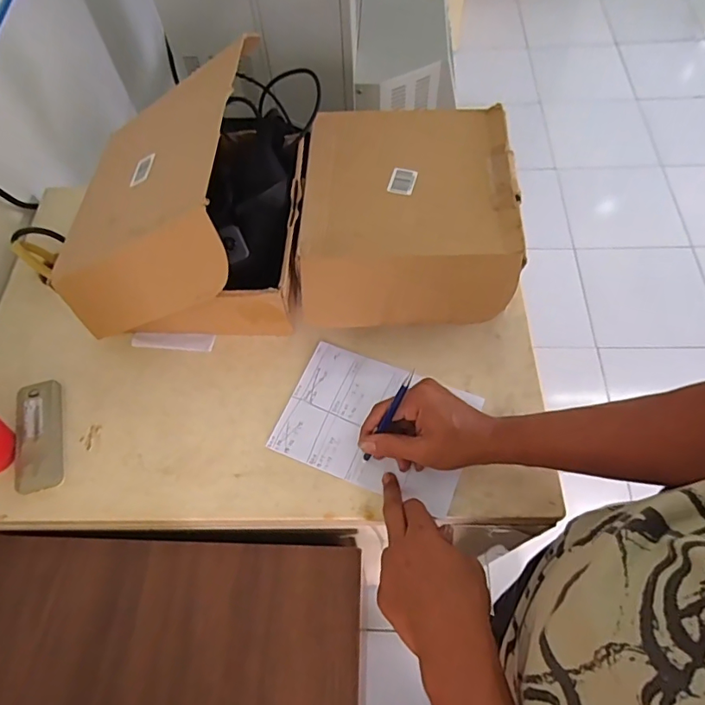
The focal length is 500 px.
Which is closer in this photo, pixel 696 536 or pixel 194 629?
pixel 696 536

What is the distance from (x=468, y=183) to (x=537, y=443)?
322 millimetres

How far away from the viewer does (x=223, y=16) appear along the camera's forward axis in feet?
2.704

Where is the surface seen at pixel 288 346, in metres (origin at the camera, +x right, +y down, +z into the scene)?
(-0.080, -0.008, 0.628)

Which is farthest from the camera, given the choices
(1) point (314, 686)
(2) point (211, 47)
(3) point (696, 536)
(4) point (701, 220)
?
(4) point (701, 220)

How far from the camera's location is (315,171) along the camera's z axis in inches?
24.13

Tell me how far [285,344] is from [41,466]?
0.297 meters

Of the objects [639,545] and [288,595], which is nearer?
[639,545]

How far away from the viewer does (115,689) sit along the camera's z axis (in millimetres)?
493

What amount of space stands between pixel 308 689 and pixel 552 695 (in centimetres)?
27.8

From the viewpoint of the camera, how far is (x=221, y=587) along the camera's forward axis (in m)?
0.542

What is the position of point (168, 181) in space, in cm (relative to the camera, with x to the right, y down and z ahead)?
(-18.7, -17.4, 51.2)

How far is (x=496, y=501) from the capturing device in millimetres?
527

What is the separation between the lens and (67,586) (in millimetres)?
536

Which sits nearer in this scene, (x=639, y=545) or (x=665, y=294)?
(x=639, y=545)

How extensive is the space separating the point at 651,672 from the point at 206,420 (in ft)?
1.540

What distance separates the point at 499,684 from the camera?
345 mm

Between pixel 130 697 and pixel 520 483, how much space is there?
1.454 feet

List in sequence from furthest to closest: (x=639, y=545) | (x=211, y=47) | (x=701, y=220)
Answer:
(x=701, y=220) → (x=211, y=47) → (x=639, y=545)

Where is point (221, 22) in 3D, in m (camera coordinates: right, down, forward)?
(-0.216, -0.545, 0.835)

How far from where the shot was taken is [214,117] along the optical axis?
492 mm

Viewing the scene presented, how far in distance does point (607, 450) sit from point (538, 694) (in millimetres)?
211

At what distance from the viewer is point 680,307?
1880 mm
